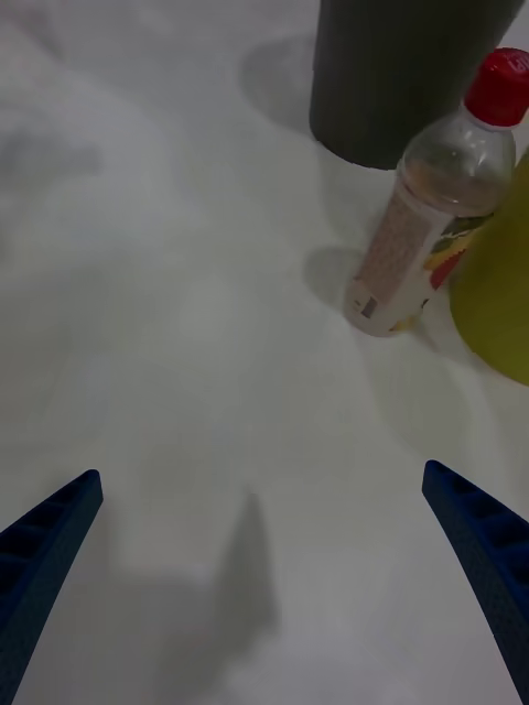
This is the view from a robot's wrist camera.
pixel [159, 138] range from camera:
0.466 m.
pixel [153, 685] observed depth:
0.239 m.
pixel [28, 205] camera distance:
0.399 m.
depth to pixel [345, 301]:
0.376 m.
camera proximity pixel [297, 191] vs pixel [375, 480]:
Pixel [375, 480].
